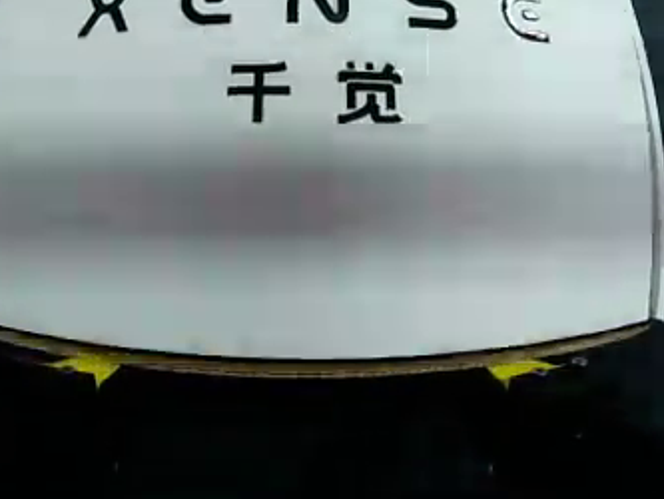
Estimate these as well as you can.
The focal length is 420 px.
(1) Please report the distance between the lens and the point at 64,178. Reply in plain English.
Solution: Its depth is about 7.4 cm.
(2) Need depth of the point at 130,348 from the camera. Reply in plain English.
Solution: It's 7.8 cm away.
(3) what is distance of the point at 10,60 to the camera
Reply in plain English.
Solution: Estimated at 7.0 cm.
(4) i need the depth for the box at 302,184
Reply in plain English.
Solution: Close to 7.8 cm.
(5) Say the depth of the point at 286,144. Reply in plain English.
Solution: 7.7 cm or so.
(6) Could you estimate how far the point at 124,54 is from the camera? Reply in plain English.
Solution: About 7.3 cm.
